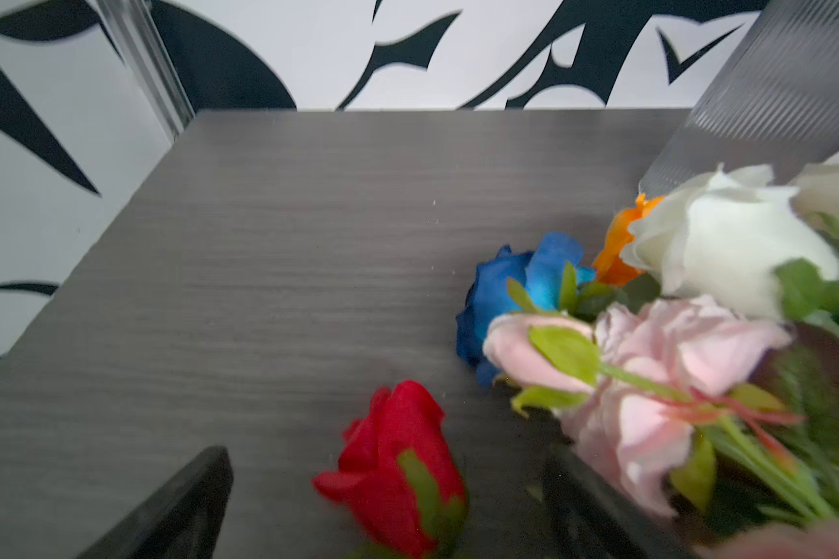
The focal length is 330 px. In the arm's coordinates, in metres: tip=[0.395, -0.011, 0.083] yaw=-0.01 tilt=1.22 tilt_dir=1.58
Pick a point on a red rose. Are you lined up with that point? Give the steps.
Red rose: pixel (395, 476)
Where the gripper would land, going straight down: (381, 486)
Error right in the image ≈ 0.005 m
Error up in the image ≈ 0.002 m
Image right, in the arm's axes = (cos(yaw), sin(yaw)) = (cos(-0.01), sin(-0.01)) = (1.000, -0.010)
Image up, in the arm's axes = (-sin(yaw), cos(yaw)) = (0.010, 1.000)
Move = error right × image right + error up × image up = 0.005 × (1.000, -0.010) + 0.002 × (0.010, 1.000) = (0.005, 0.002) m
Goal = tip + move = (0.395, -0.011) + (0.005, 0.002) = (0.400, -0.009) m
Distance to move = √(0.005² + 0.002²) = 0.005 m
Lined up (within 0.02 m)? 0.005 < 0.02, so yes
